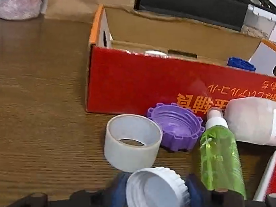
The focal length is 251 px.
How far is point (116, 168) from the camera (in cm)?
19.0
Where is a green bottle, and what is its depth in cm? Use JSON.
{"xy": [221, 158], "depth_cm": 18.3}
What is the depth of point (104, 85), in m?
0.23
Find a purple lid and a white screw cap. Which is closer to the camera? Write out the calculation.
Purple lid: at (174, 125), depth: about 23.0 cm
White screw cap: at (157, 199), depth: about 14.1 cm
Depths: 14.1 < 23.0
Closer to the camera: white screw cap
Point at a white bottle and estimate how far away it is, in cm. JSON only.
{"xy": [270, 122], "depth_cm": 20.6}
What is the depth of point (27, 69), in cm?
29.1
